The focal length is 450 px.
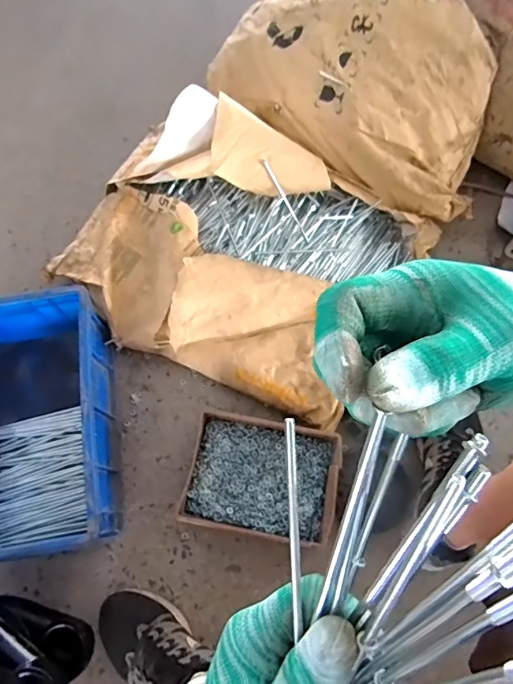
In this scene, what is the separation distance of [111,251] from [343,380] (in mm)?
723

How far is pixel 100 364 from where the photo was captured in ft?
2.605

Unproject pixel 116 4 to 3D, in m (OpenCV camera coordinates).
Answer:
(-0.362, -0.873, 1.161)

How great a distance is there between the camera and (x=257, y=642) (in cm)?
22.9

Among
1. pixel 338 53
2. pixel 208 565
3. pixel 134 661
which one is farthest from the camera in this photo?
pixel 338 53

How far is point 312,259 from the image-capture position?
0.873 m

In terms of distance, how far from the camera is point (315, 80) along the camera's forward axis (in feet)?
2.654

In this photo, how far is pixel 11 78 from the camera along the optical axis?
1089mm

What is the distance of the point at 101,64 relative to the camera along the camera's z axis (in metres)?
1.112

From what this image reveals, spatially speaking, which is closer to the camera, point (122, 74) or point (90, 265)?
point (90, 265)

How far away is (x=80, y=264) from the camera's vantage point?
84.0 centimetres

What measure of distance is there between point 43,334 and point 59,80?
2.197 ft

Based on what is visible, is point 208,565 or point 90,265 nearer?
point 208,565

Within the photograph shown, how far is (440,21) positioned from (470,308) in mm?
793

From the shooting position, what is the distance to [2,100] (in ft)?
3.527

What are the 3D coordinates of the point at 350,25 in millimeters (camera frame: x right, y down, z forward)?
(167, -562, 798)

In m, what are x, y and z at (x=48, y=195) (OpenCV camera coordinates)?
(-0.451, -0.318, 0.976)

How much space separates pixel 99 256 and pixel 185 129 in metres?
0.277

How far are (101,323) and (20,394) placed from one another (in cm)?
20.8

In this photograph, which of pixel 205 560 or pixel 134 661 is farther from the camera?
pixel 205 560

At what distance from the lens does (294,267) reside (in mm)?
871

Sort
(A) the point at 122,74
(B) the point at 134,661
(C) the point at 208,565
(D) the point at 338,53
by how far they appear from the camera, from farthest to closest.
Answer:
(A) the point at 122,74 > (D) the point at 338,53 > (C) the point at 208,565 > (B) the point at 134,661

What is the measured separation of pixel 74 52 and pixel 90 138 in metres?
0.268
